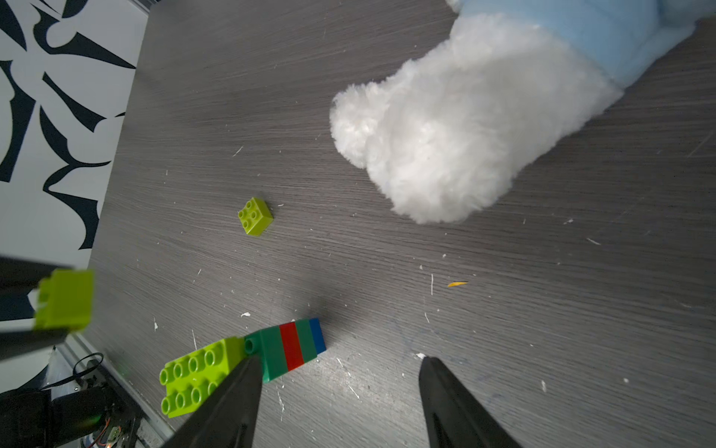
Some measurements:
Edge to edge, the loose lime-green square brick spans 41 mm.
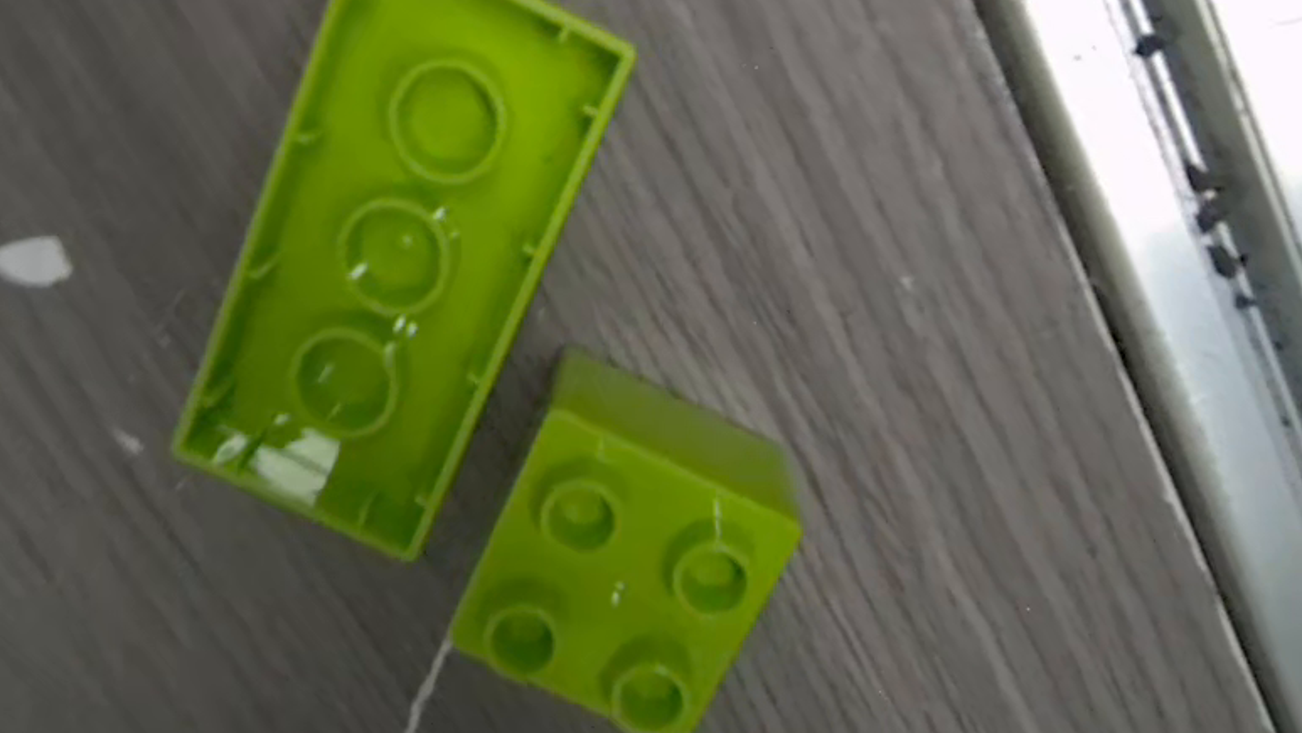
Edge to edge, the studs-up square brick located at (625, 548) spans 31 mm.
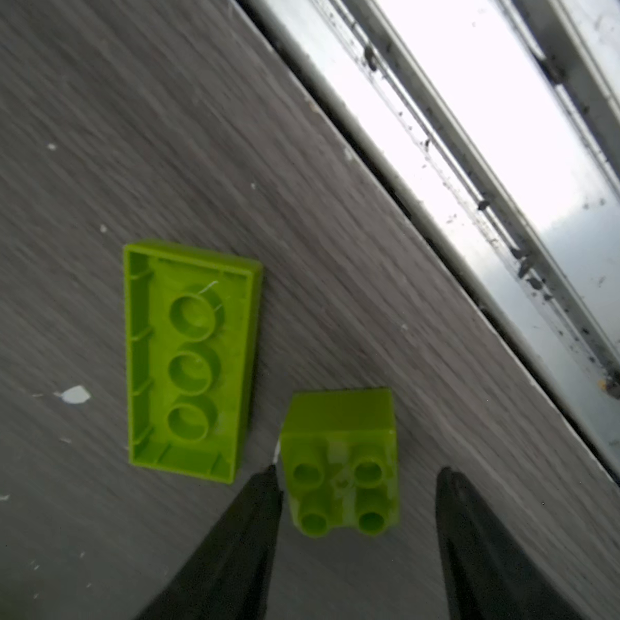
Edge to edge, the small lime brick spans 32 mm.
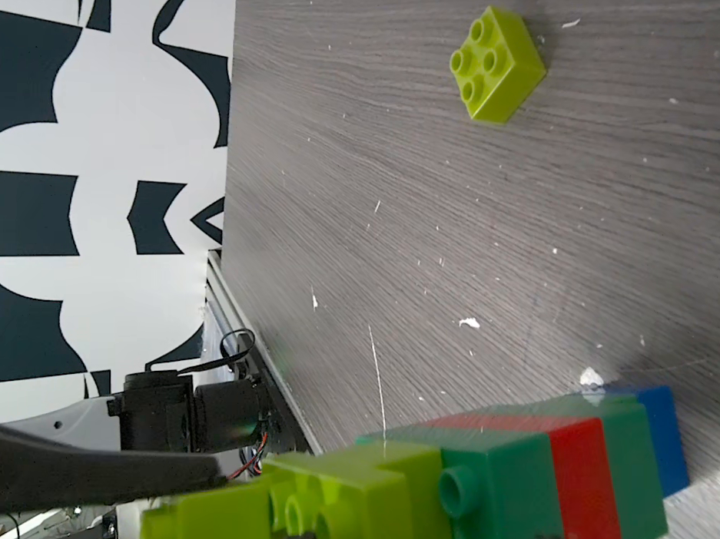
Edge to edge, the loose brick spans 38 mm.
